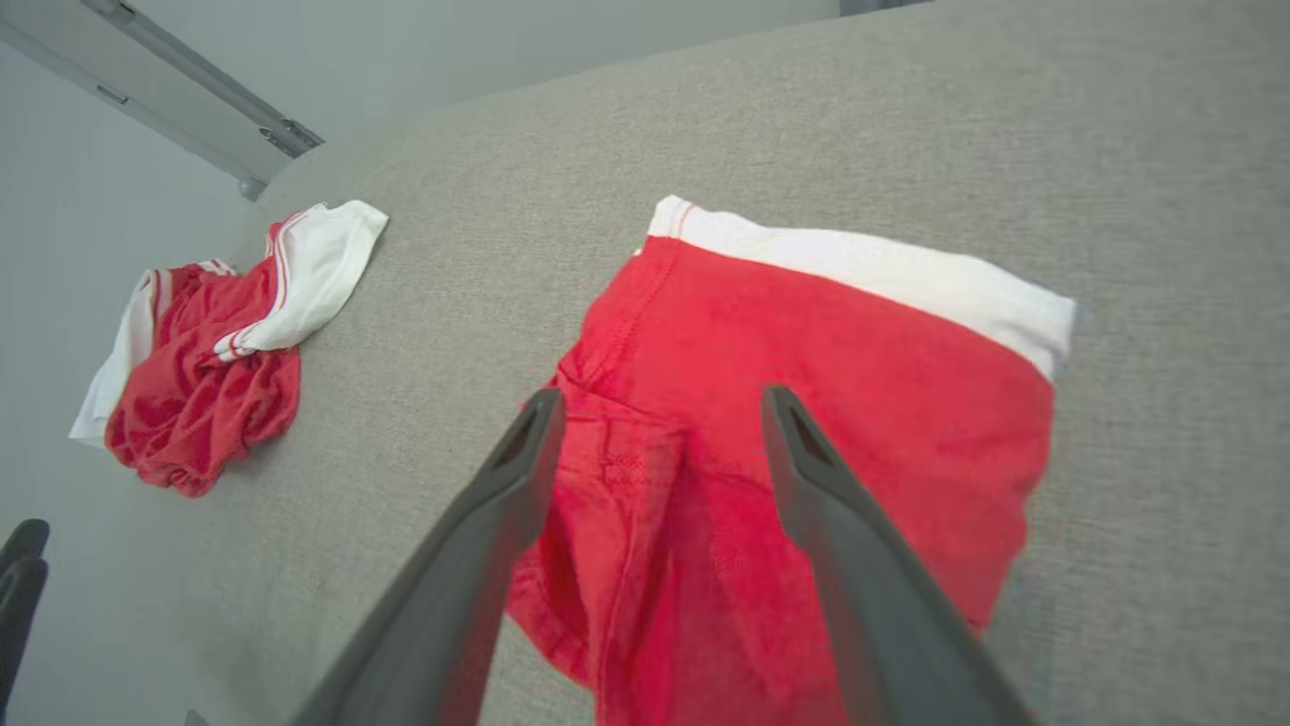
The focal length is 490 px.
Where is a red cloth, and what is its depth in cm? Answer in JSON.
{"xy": [204, 404], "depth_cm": 31.5}
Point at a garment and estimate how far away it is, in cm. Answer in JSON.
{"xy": [660, 470], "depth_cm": 16.2}
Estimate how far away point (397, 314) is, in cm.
30.4
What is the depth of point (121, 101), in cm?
64.2
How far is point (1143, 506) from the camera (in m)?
0.135
